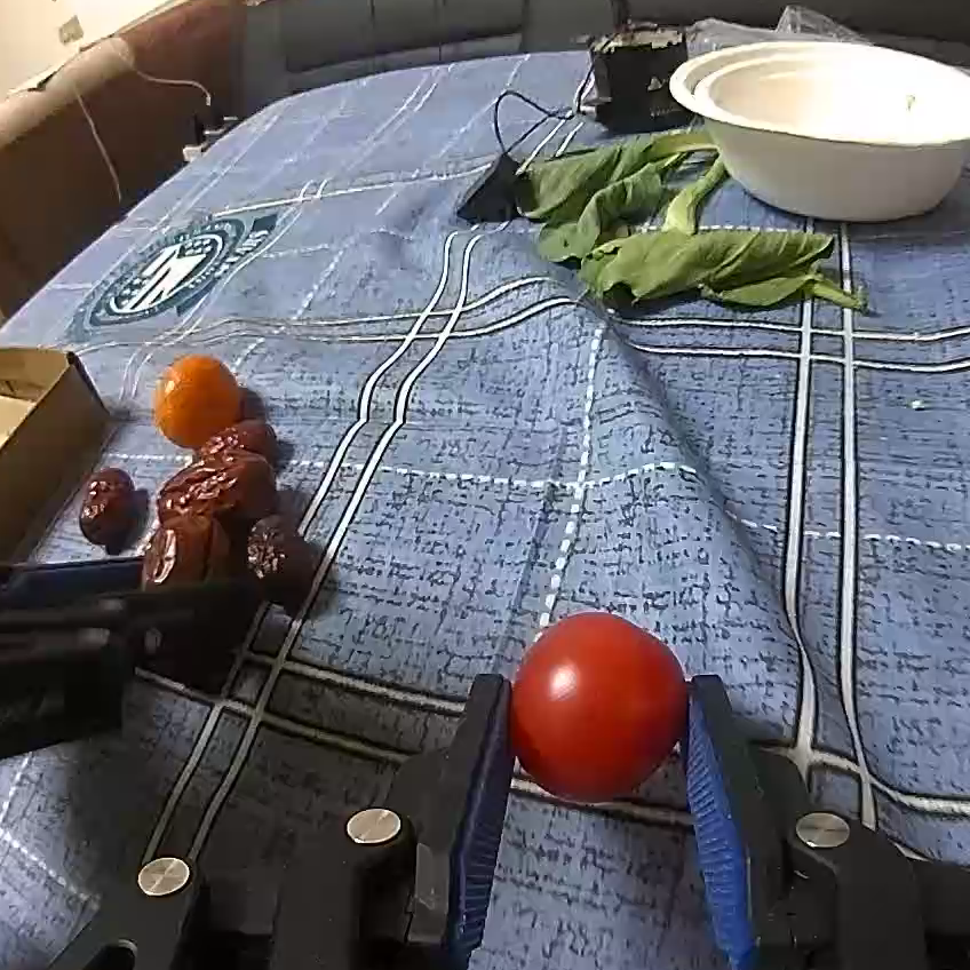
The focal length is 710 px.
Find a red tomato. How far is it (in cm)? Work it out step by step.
Location: (597, 691)
Endpoints: (531, 774), (656, 639)
Span in pixels = √((656 - 531)² + (774 - 639)²) = 184 px
Real span ≈ 3.0 cm
Depth = focal length · real span / span in pixels = 710 · 3.0 / 184 = 11.6 cm
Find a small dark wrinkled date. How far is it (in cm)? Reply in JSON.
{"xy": [191, 547], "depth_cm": 17.5}
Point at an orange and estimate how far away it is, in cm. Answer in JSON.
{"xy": [197, 391], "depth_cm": 21.8}
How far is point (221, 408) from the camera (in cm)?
22.6
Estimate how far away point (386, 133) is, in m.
0.434
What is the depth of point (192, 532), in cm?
17.7
